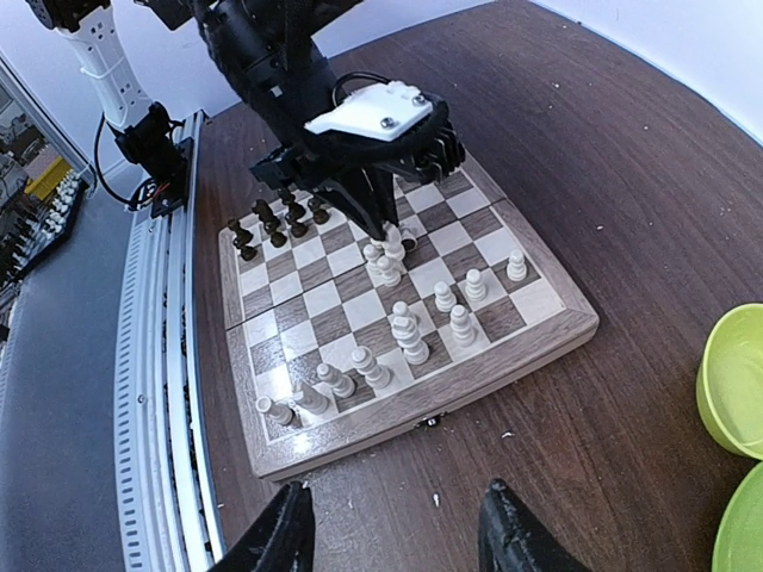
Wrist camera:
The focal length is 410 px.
Query: From the wrist camera view, is the board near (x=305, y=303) on the gripper's left side?
Result: yes
Query: Which side of the fingers is the white pawn near (x=377, y=375) on, and how far over? (Unit: cm)
Result: left 1.0 centimetres
Query: Does the TCP fall short of the green bowl near (x=730, y=378) after 20 centimetres along its heading?
Result: no
Query: Teleop check — nudging the hand 10 centimetres forward, would it still be short of the board?
Result: yes
